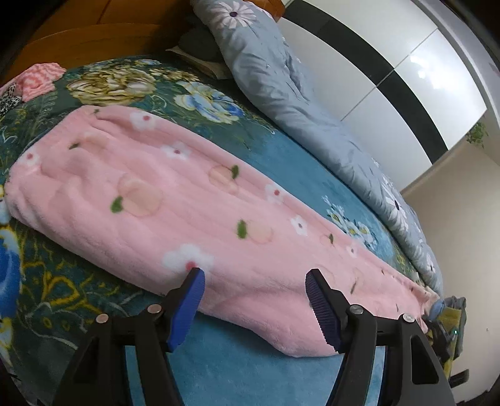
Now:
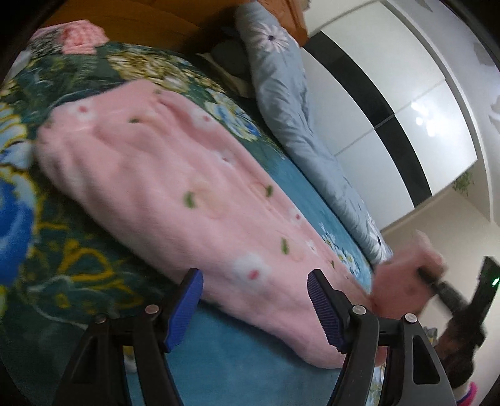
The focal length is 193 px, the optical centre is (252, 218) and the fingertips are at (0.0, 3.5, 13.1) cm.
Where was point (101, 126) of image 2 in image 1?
[42, 164]
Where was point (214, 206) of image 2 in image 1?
[146, 204]
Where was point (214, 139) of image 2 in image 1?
[161, 135]
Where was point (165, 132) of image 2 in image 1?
[102, 147]
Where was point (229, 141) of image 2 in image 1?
[179, 132]
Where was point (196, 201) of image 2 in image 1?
[123, 204]
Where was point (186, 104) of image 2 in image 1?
[124, 111]
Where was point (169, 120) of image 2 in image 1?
[111, 132]
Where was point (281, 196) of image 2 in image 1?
[251, 174]
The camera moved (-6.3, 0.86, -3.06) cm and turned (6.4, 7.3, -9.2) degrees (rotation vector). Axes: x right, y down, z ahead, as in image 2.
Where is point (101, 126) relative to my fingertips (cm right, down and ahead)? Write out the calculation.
Same point in image 1: (42, 164)
Lens distortion: too large to triangulate
Depth ≈ 9.6 cm
Right of the camera ≈ -11.1 cm
Down from the camera ≈ -6.8 cm
From the fingertips = (right, down, depth) - fingertips = (-11.1, -6.8, 9.6) - (0.0, 3.5, 13.1) = (-11.1, -10.3, -3.5) cm
Would the fingertips close on that exact spot? no
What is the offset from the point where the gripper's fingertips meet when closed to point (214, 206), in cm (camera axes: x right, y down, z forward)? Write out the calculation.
Same point in image 1: (146, 204)
Lens distortion: too large to triangulate
Depth ≈ 15.1 cm
Right of the camera = (x - centre x) × depth / focal length = (214 - 252) × 15.1 / 193 = -3.0 cm
Down from the camera = (y - centre y) × depth / focal length = (206 - 218) × 15.1 / 193 = -0.9 cm
From the fingertips = (right, down, depth) - fingertips = (-3.0, -0.9, 15.1) - (0.0, 3.5, 13.1) = (-3.0, -4.4, 2.0) cm
Would the fingertips close on that exact spot? no
